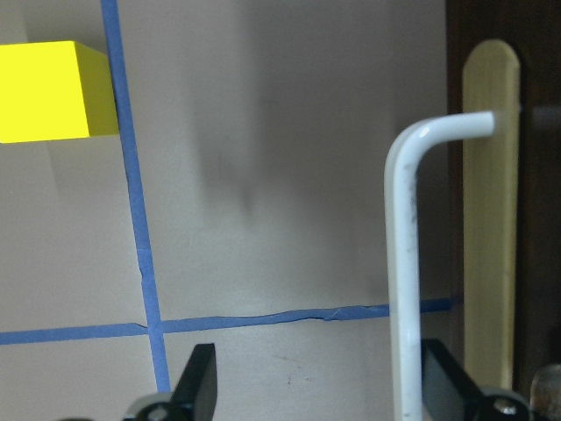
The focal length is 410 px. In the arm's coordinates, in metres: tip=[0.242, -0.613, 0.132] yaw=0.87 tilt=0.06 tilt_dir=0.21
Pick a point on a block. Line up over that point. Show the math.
Block: pixel (55, 82)
Going straight down, the gripper lands at: (292, 263)
Offset right in the picture ≈ -0.128 m
Offset up in the picture ≈ 0.119 m
Picture right, in the arm's axes = (cos(yaw), sin(yaw)) = (cos(0.87), sin(0.87)) = (0.645, 0.764)
Picture up, in the arm's axes = (-sin(yaw), cos(yaw)) = (-0.764, 0.645)
Move = offset right × picture right + offset up × picture up = -0.128 × (0.645, 0.764) + 0.119 × (-0.764, 0.645) = (-0.173, -0.021) m
Target = tip + move = (0.242, -0.613) + (-0.173, -0.021) = (0.069, -0.634) m
Length of the move = √((-0.173)² + (-0.021)²) = 0.174 m
Lined up to begin with (within 0.02 m)? 0.174 ≥ 0.02, so no
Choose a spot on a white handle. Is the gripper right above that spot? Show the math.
White handle: pixel (427, 133)
Going straight down, the gripper lands at: (292, 263)
Offset right in the picture ≈ 0.036 m
Offset up in the picture ≈ 0.086 m
Picture right, in the arm's axes = (cos(yaw), sin(yaw)) = (cos(0.87), sin(0.87)) = (0.645, 0.764)
Picture up, in the arm's axes = (-sin(yaw), cos(yaw)) = (-0.764, 0.645)
Move = offset right × picture right + offset up × picture up = 0.036 × (0.645, 0.764) + 0.086 × (-0.764, 0.645) = (-0.042, 0.083) m
Target = tip + move = (0.242, -0.613) + (-0.042, 0.083) = (0.200, -0.530) m
Length of the move = √((-0.042)² + 0.083²) = 0.093 m
Lined up (within 0.02 m)? 0.093 ≥ 0.02, so no
